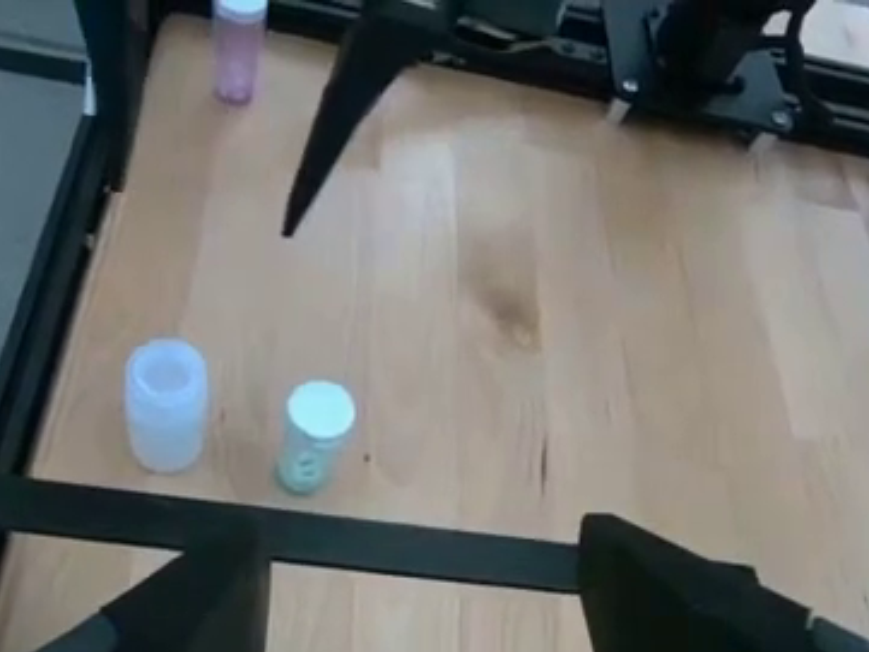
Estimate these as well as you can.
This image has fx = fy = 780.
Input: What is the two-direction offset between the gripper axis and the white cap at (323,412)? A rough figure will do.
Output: left: 17 mm, then down: 45 mm
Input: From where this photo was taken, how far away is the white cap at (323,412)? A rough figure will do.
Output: 305 mm
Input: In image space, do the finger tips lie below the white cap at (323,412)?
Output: yes
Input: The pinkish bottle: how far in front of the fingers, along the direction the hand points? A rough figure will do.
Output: 391 mm
